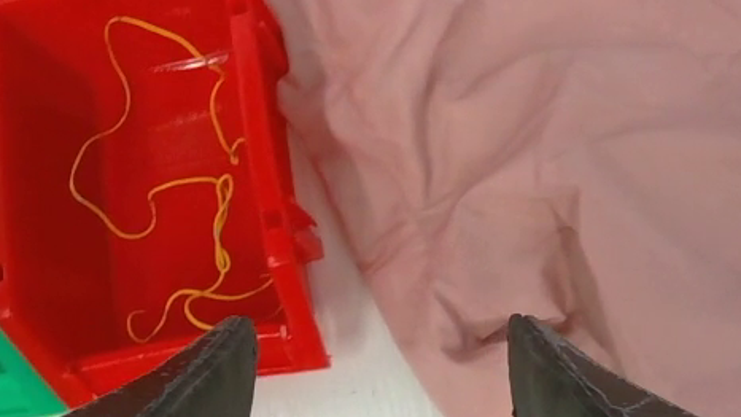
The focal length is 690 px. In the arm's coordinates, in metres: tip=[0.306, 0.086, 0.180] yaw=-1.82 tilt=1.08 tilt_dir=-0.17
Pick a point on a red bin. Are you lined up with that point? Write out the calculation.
Red bin: pixel (132, 64)
Spot straight below the gripper: (432, 352)
Gap right in the image ≈ -0.153 m
Gap up in the image ≈ 0.146 m
Image right, in the arm's axes = (cos(yaw), sin(yaw)) = (cos(-1.82), sin(-1.82)) = (-0.247, -0.969)
Image up, in the arm's axes = (-sin(yaw), cos(yaw)) = (0.969, -0.247)
Move = gap right · image right + gap up · image up = -0.153 · (-0.247, -0.969) + 0.146 · (0.969, -0.247) = (0.179, 0.112) m
Target = tip + move = (0.306, 0.086) + (0.179, 0.112) = (0.485, 0.198) m
Length of the move = √(0.179² + 0.112²) = 0.211 m
Lined up (within 0.02 m)? 0.211 ≥ 0.02, so no
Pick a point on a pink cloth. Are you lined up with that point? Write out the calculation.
Pink cloth: pixel (671, 97)
Spot straight below the gripper: (432, 352)
Gap right in the image ≈ 0.104 m
Gap up in the image ≈ 0.109 m
Image right, in the arm's axes = (cos(yaw), sin(yaw)) = (cos(-1.82), sin(-1.82)) = (-0.247, -0.969)
Image up, in the arm's axes = (-sin(yaw), cos(yaw)) = (0.969, -0.247)
Move = gap right · image right + gap up · image up = 0.104 · (-0.247, -0.969) + 0.109 · (0.969, -0.247) = (0.080, -0.128) m
Target = tip + move = (0.306, 0.086) + (0.080, -0.128) = (0.386, -0.042) m
Length of the move = √(0.080² + (-0.128)²) = 0.151 m
Lined up (within 0.02 m)? 0.151 ≥ 0.02, so no
